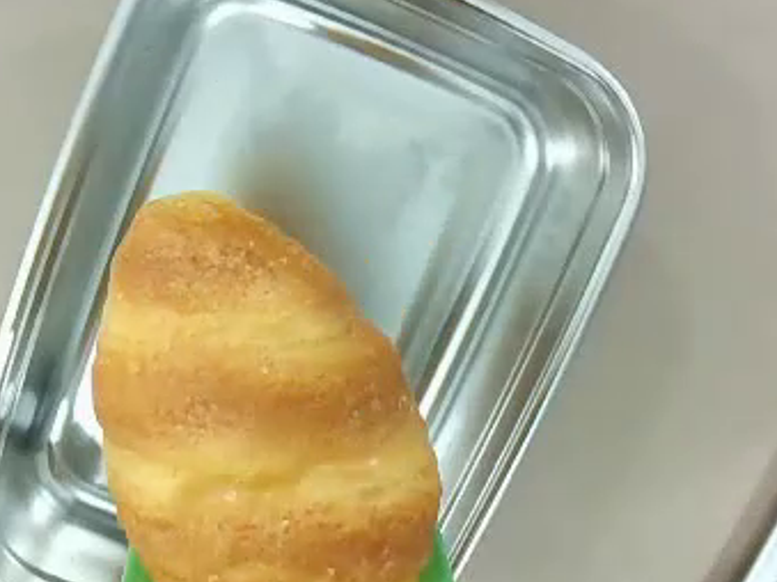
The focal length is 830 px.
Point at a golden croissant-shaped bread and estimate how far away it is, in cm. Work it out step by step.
Location: (273, 473)
Opposite edges: (133, 545), (436, 471)
Apparent span = √((436 − 133)² + (545 − 471)²) = 312 px
Physical span ≈ 4.5 cm
Depth = focal length × physical span / apparent span = 830 × 4.5 / 312 = 12.0 cm
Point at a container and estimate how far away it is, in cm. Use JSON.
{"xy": [452, 156], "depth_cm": 23.1}
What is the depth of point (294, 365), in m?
0.11
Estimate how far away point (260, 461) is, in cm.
10.9
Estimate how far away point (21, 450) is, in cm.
22.8
